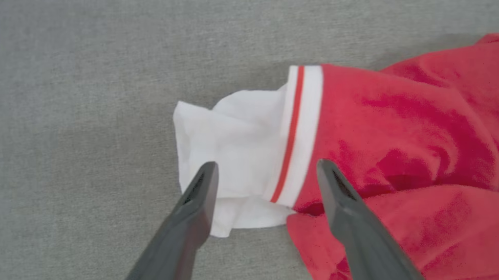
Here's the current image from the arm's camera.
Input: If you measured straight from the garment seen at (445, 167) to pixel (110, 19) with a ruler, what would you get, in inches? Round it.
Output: 10 in or so.
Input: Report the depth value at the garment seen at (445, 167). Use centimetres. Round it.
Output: It's about 15 cm away.
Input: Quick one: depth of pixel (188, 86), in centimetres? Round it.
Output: About 19 cm.
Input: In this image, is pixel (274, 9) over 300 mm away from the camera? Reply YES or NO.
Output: NO
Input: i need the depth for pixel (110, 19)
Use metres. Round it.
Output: 0.20 m.
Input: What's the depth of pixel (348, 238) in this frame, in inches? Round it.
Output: The camera is 3 in from pixel (348, 238).
